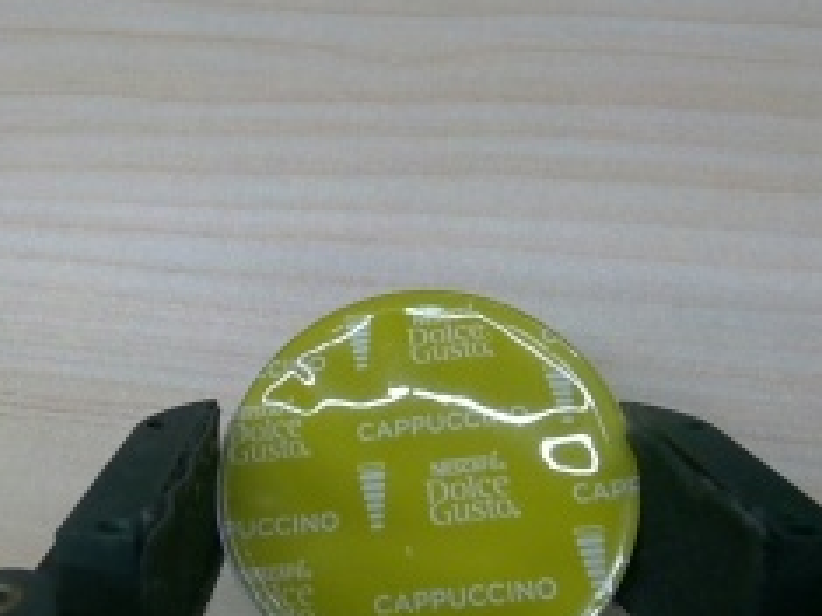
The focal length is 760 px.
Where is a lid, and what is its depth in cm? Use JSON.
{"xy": [428, 467], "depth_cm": 8.2}
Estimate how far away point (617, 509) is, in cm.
8.1
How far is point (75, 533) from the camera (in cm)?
6.5
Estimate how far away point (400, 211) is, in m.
0.152
